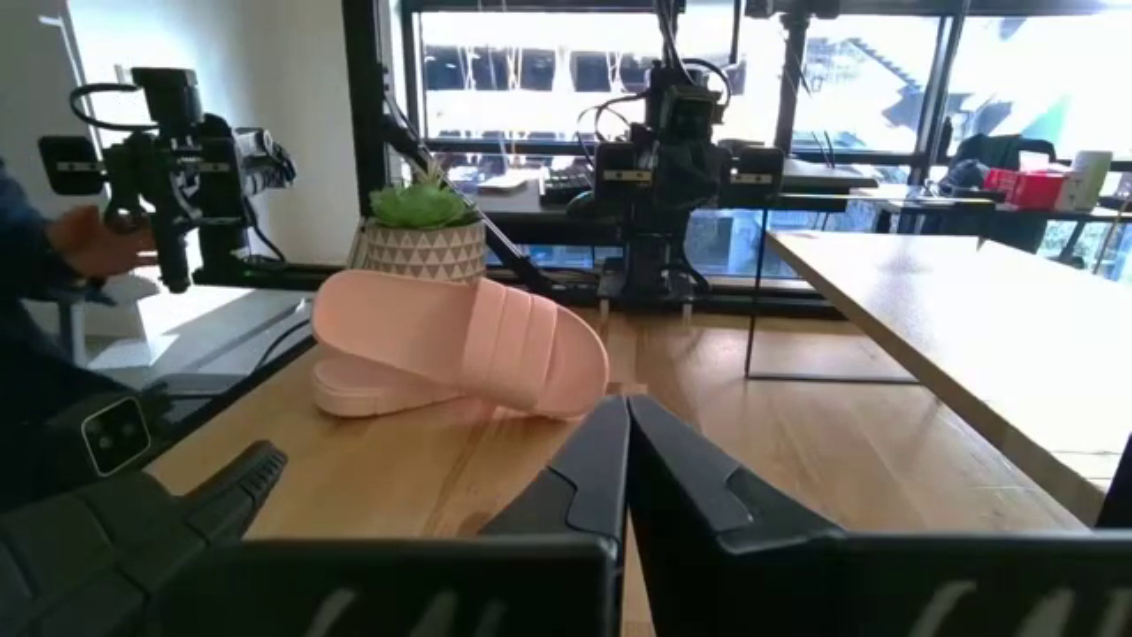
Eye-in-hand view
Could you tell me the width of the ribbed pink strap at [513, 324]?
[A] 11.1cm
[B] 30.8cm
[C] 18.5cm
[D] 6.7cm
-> [D] 6.7cm
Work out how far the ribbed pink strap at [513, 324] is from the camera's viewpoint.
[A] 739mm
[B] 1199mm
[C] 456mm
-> [C] 456mm
